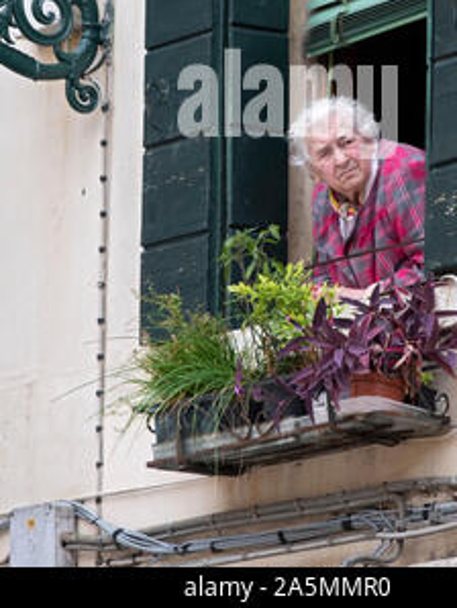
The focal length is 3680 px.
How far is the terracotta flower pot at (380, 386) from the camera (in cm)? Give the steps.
Edges: (350, 383), (405, 388)
True span ~ 15.0 cm
Apparent span = sqrt((405 - 350)**2 + (388 - 383)**2) = 55 px
Distance = focal length * true span / apparent span = 3680 * 15.0 / 55 = 1003.6 cm
